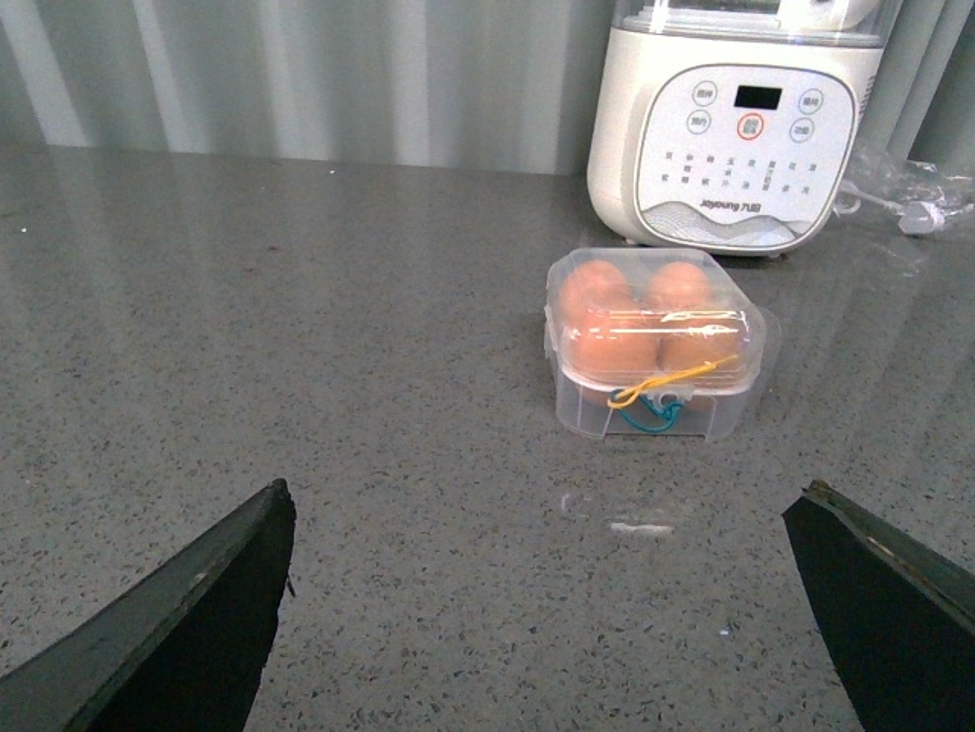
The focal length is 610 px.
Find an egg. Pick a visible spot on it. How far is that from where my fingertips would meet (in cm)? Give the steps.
Where the fingertips would meet: pixel (540, 503), depth ≈ 10.2 cm
Egg: pixel (681, 285), depth ≈ 32.6 cm
Forward = object depth − fingertip depth = 32.6 − 10.2 = 22.4 cm
Right of the fingertips ≈ 9.6 cm
Down from the fingertips ≈ -6.9 cm
Straight-line distance = √(forward² + right² + down²) = √(22.4² + 9.6² + (-6.9)²) = 25.3 cm
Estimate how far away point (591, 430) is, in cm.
30.5
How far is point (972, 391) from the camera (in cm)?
36.4
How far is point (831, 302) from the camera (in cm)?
46.3
